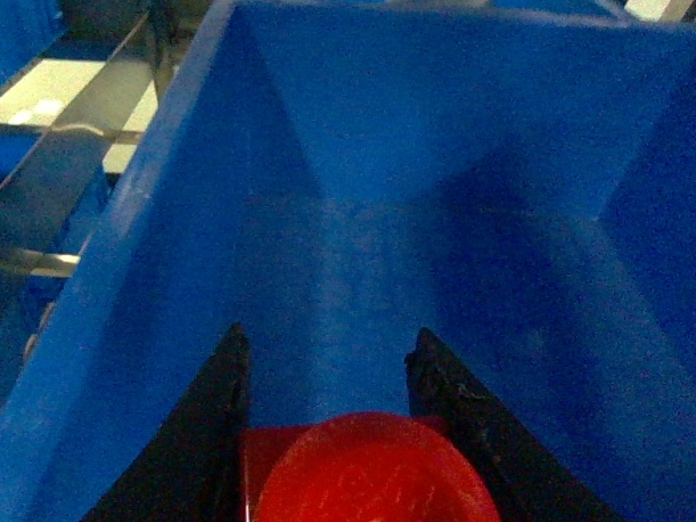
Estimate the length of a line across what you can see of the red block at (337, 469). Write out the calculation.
Real size ≈ 3.1 cm
Edge pixels: (241, 469), (474, 469)
Size in pixels = 474 - 241 = 233 px
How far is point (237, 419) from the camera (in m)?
0.08
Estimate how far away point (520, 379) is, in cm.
34.5
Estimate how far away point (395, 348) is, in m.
0.36
